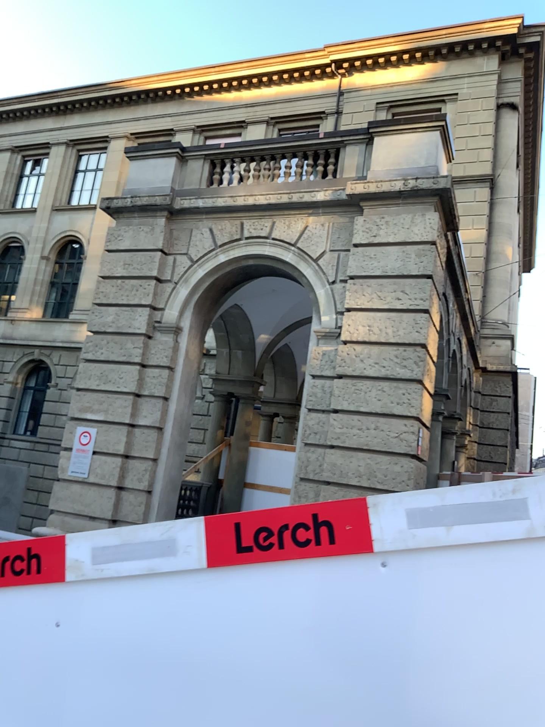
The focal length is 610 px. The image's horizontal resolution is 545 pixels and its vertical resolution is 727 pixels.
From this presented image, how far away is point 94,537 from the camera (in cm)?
194

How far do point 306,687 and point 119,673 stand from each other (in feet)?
1.93

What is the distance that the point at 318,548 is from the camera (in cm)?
170

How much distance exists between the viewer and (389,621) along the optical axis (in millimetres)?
1595

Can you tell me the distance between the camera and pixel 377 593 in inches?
63.9

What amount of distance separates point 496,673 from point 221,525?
2.69 ft

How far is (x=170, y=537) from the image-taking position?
1841mm

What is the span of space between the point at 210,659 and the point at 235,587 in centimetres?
21

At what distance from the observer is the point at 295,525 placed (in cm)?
172

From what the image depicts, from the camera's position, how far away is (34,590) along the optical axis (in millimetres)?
1983

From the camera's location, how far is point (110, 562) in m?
1.89

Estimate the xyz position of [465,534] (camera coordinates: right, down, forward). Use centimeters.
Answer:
(50, 46, 158)

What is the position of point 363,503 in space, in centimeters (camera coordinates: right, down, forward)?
(25, 41, 167)

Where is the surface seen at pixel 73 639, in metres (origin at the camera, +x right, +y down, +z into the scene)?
(-0.62, 0.89, 1.90)

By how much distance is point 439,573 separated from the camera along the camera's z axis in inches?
62.2
